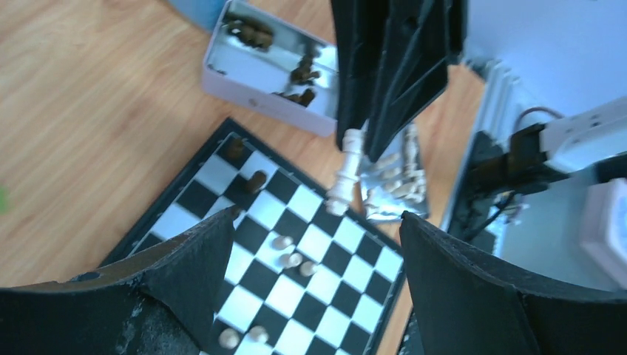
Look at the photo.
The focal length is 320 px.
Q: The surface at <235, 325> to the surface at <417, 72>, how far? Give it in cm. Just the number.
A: 29.9
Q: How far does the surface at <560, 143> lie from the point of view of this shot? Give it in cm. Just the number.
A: 42.3
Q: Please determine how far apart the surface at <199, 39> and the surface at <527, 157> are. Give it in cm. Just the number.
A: 48.7
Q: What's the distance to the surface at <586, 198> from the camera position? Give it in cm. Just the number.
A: 69.1
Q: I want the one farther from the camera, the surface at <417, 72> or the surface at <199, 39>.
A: surface at <199, 39>
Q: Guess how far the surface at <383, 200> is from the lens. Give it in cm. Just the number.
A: 47.4
